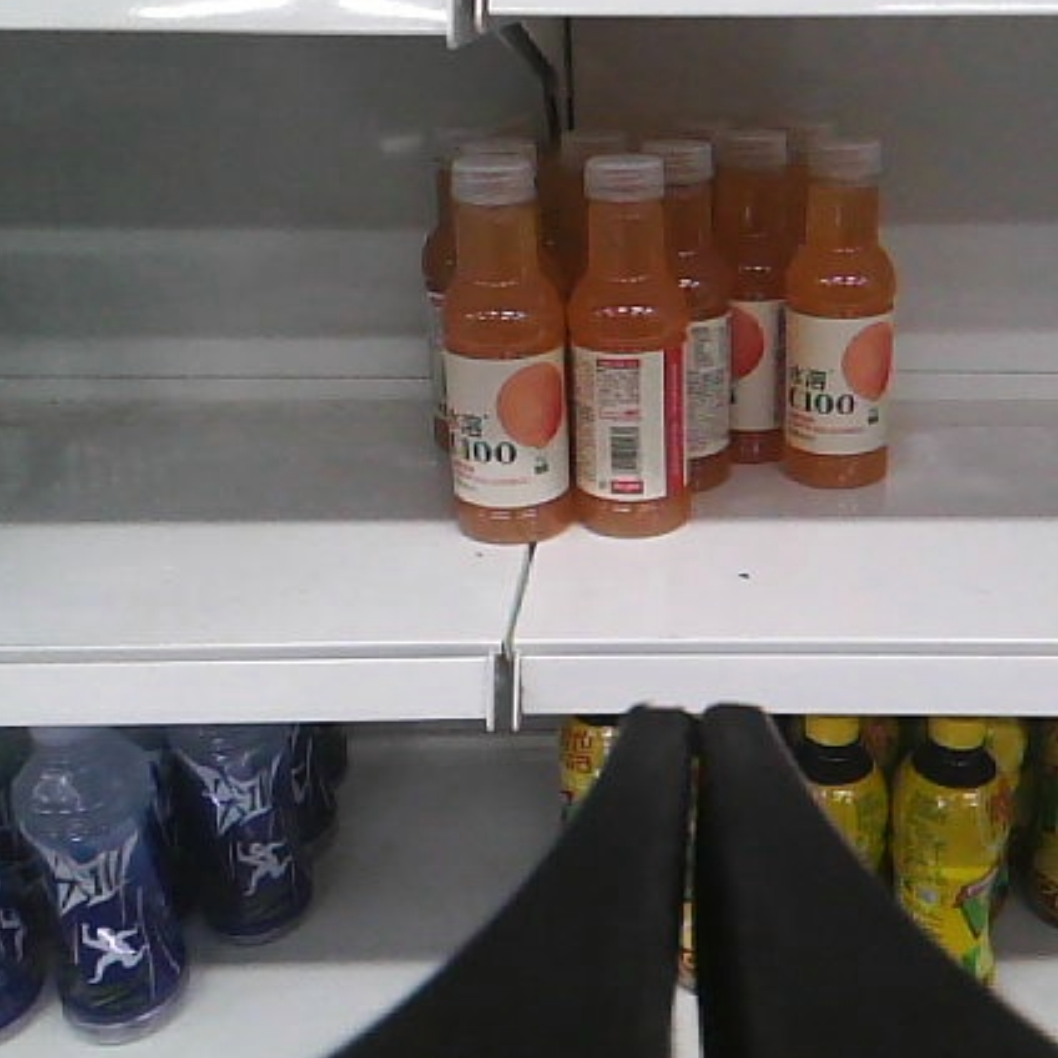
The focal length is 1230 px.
the orange bottles at pixel (630, 353) aperture needed (cm): 6
the orange bottles at pixel (630, 353) estimated length (cm): 20
the orange bottles at pixel (630, 353) depth (from camera) (cm): 63
